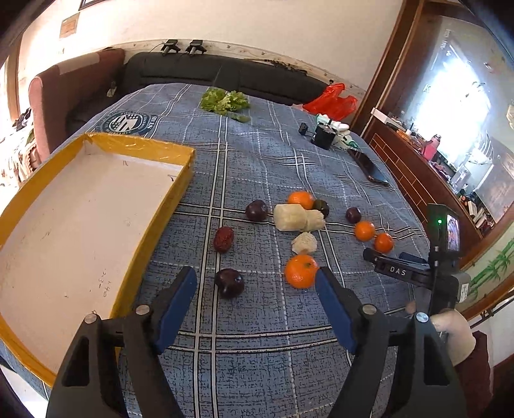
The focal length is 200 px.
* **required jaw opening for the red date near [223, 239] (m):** 0.021
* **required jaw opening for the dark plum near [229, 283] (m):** 0.025
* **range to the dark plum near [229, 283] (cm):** 17.0
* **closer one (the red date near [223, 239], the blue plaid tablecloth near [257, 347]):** blue plaid tablecloth
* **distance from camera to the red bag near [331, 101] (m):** 1.044
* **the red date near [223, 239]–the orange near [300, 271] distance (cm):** 8.7
